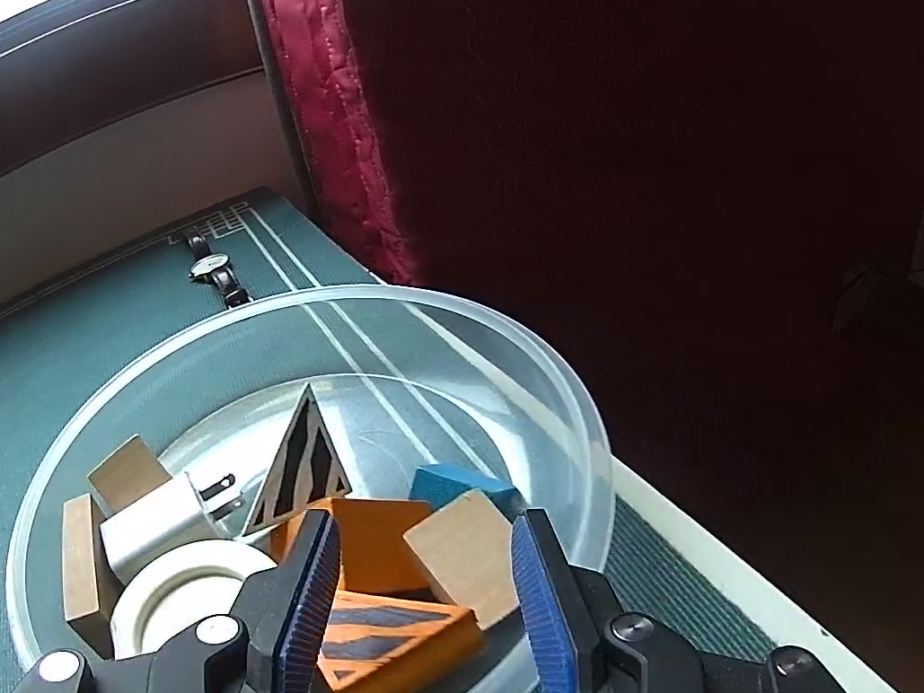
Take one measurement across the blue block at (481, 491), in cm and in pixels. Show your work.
Physical size ≈ 4.1 cm
Opposite edges: (412, 483), (522, 497)
Apparent size = √((522 − 412)² + (497 − 483)²) = 111 px
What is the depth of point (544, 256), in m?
0.383
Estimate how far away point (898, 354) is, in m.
1.086
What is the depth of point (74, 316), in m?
0.385
